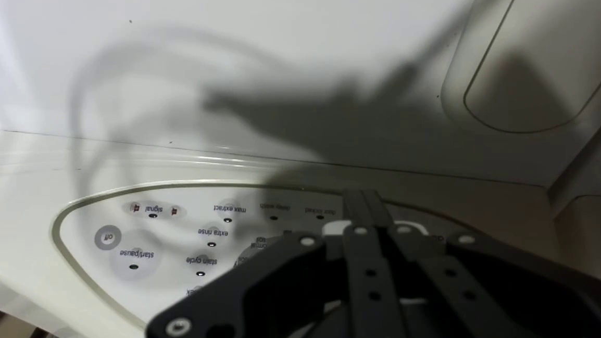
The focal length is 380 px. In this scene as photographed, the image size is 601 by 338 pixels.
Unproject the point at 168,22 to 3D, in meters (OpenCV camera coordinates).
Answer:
(-0.086, -0.096, 0.248)

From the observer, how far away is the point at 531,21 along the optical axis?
24.6cm

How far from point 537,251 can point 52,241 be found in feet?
1.233

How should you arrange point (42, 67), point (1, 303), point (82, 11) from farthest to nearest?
1. point (1, 303)
2. point (42, 67)
3. point (82, 11)

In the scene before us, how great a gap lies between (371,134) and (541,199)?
0.172 m

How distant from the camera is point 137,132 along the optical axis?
30.7 centimetres

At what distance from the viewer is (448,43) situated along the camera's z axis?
0.261 m

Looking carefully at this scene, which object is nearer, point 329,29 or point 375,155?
point 329,29

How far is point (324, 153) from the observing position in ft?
1.066

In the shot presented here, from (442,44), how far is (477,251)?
188 millimetres

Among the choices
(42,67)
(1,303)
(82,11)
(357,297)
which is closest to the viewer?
(357,297)

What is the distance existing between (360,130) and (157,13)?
0.169m

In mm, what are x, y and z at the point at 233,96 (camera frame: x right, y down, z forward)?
(-50, -55, 286)

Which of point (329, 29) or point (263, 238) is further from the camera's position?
point (263, 238)

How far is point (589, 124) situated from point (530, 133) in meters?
0.043

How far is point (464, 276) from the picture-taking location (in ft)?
0.317

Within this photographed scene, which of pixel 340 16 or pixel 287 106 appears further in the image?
pixel 287 106

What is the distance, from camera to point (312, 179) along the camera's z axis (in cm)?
32.3

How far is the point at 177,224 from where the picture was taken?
0.948 ft

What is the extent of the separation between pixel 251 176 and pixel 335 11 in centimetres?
14.4

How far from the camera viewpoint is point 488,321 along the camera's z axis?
0.079 m

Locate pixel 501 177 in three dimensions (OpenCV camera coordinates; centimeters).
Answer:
(17.9, 0.8, 34.6)

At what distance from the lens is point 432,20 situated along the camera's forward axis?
0.250 m
